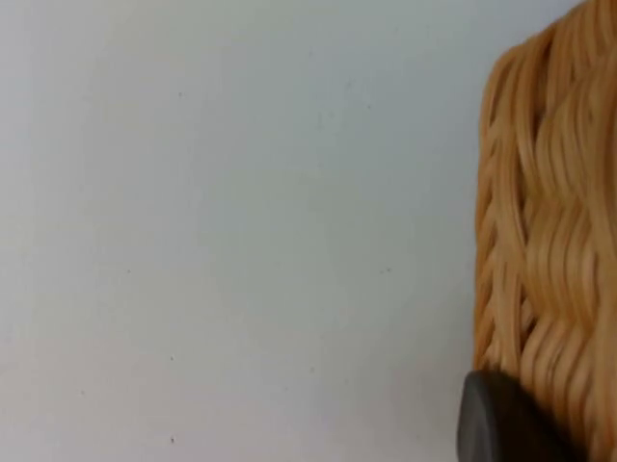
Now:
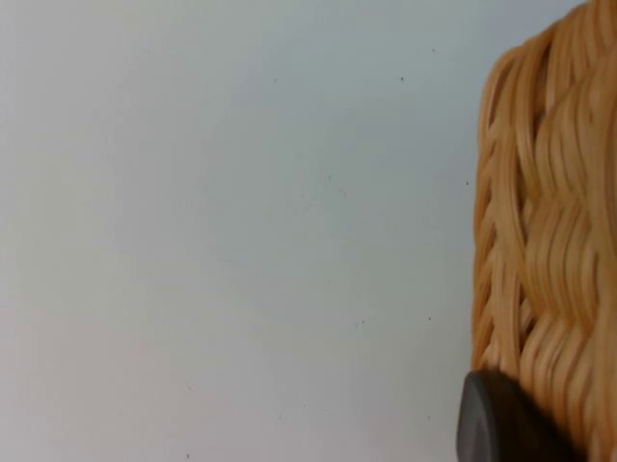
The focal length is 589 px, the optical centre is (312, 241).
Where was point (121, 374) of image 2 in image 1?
[79, 347]
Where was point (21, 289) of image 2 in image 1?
out of view
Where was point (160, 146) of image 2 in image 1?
[113, 47]
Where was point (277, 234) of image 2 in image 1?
[273, 162]
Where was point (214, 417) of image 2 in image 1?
[202, 394]
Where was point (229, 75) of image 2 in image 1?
out of view
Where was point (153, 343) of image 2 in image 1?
[119, 306]
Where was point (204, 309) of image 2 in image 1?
[183, 261]
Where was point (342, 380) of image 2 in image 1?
[360, 342]
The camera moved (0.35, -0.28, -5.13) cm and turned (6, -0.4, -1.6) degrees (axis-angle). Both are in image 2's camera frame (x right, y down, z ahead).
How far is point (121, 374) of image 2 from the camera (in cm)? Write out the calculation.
Match in image 1: (79, 347)
Lens distortion: small
With the camera's turn undone = (79, 347) rotated by (-6, 0.4, 1.6) degrees = (74, 405)
Shift in x = 74 - 121 = -47 px
Pixels from centre = 74 - 312 = -238 px
Depth = (focal length · move right - pixels from centre · move ahead) / shift = (589 · 0.35 - (-238) · (-5.13)) / (-47) = (206.15 - 1220.94) / (-47) = -1014.79 / (-47) = 21.6 cm
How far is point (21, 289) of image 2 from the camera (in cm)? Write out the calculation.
Match in image 1: out of view, so can't triangulate
Estimated depth ≈ 20.8 cm
